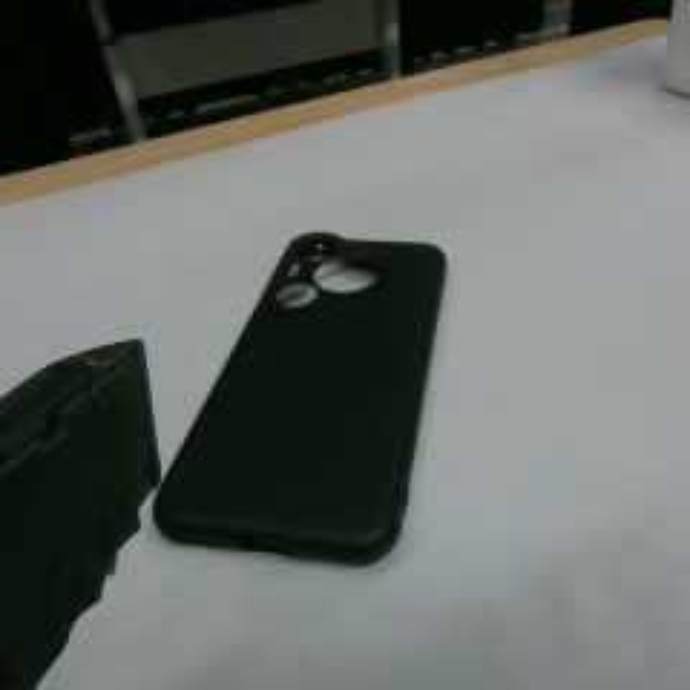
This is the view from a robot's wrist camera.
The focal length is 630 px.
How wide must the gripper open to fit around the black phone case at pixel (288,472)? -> 7.4 centimetres
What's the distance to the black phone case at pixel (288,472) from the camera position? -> 19.7 centimetres
